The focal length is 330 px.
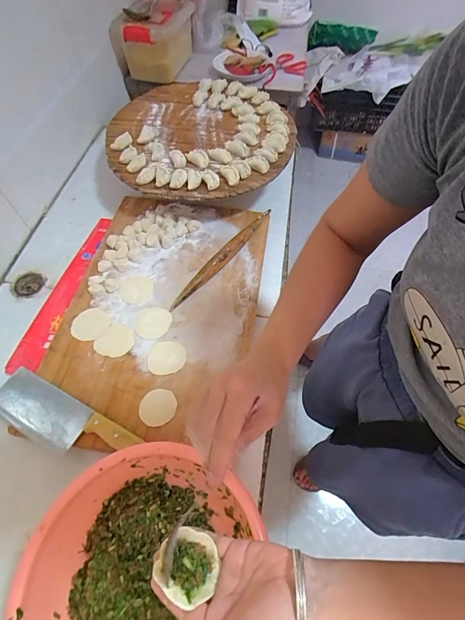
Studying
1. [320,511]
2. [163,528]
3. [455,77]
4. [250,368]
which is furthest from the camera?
[320,511]

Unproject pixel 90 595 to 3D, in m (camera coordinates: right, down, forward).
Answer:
(-0.177, 0.355, 0.432)

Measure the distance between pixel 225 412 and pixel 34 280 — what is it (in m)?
0.66

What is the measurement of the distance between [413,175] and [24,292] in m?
0.77

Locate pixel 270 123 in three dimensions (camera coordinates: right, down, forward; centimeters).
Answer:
(9.2, -45.5, 77.8)

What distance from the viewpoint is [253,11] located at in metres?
1.18

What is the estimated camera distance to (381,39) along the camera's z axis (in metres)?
1.57

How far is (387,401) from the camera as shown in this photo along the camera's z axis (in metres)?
0.41

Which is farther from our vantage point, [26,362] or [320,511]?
[320,511]

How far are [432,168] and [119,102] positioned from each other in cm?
133.6

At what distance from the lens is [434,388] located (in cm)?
32.6

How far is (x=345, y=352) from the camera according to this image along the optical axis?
524 millimetres

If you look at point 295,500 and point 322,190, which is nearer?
point 295,500

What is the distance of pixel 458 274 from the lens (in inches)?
9.48

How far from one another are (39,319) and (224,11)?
1273 millimetres

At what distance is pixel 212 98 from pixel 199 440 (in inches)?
33.92

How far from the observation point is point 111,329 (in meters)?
0.65

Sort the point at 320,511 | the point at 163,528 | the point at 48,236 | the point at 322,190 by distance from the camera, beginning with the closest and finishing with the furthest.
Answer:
1. the point at 163,528
2. the point at 48,236
3. the point at 320,511
4. the point at 322,190

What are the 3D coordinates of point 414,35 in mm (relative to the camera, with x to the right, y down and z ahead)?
(942, -1422, 1609)

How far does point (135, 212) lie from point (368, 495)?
757mm

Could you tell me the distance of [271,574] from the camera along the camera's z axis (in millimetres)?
277

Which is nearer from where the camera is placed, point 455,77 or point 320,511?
point 455,77

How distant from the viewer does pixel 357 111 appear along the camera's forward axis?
1.78 meters
